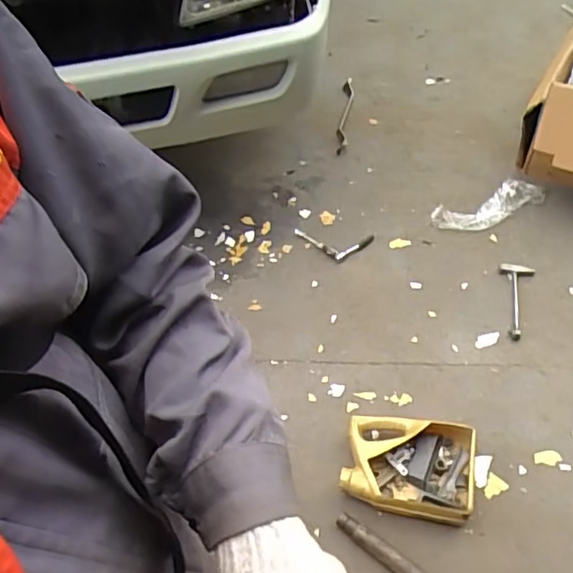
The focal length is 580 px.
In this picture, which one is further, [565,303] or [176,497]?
[565,303]

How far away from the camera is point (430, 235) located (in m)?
1.767

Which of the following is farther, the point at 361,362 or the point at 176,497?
the point at 361,362

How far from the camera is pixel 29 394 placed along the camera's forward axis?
290 millimetres

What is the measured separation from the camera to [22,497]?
277 millimetres

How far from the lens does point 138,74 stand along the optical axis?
1423mm

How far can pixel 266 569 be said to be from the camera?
30.1 cm

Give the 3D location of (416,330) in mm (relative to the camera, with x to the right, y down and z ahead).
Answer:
(352, 119, 1579)

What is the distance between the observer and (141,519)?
1.181 ft

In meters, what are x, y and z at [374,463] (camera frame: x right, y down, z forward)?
(0.202, 0.406, 1.339)

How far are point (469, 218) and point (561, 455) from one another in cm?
75.5

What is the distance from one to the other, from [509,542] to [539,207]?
3.262 feet

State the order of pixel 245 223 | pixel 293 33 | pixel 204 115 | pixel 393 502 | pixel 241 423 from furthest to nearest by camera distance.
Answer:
pixel 245 223 > pixel 204 115 > pixel 293 33 > pixel 393 502 > pixel 241 423

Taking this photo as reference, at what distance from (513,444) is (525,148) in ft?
3.083

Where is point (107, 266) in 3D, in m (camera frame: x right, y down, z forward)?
(-0.106, -0.012, 0.345)

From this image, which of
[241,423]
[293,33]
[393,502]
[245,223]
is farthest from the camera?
[245,223]

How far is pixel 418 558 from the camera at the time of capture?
127.9cm

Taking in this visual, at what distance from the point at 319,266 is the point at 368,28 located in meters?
1.345

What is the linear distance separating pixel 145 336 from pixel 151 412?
0.052m

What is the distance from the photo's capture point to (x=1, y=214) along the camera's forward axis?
0.234m

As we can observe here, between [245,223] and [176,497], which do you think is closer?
[176,497]

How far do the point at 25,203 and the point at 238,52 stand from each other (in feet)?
4.140

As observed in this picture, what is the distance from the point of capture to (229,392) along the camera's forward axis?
353 millimetres
